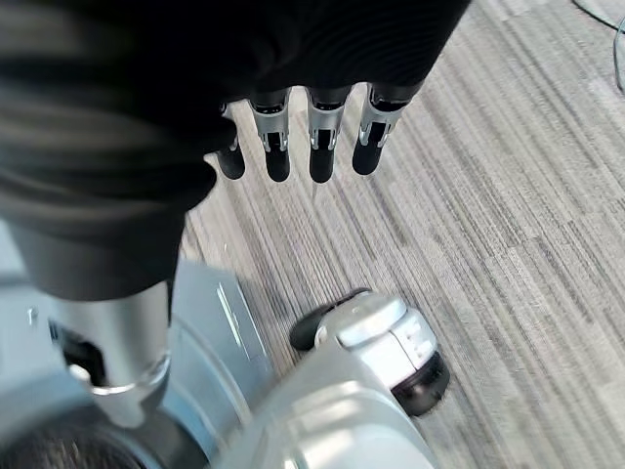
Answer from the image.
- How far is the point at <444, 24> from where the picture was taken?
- 0.068 m
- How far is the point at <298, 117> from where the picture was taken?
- 0.715 m
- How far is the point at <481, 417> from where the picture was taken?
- 0.568 m
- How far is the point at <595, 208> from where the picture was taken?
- 0.620 m
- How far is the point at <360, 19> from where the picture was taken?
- 0.061 m
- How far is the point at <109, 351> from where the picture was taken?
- 0.070 m
